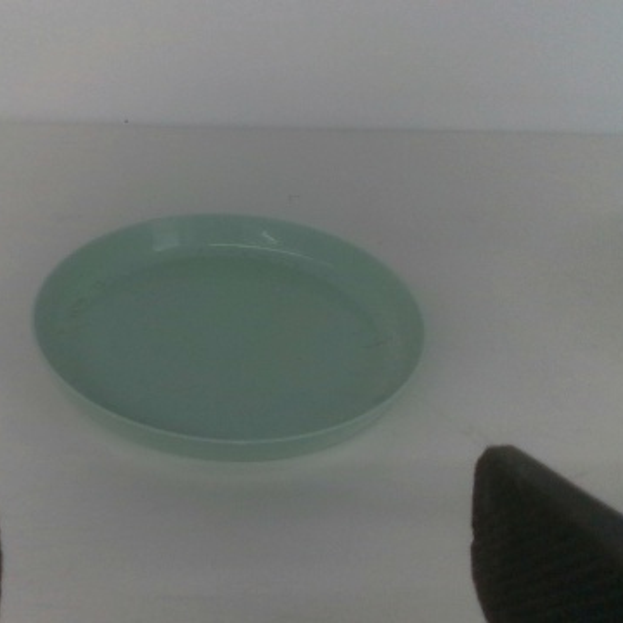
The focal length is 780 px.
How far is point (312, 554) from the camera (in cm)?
27.5
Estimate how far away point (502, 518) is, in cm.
10.6
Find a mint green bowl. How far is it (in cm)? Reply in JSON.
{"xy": [229, 334], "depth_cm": 38.0}
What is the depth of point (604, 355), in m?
0.38
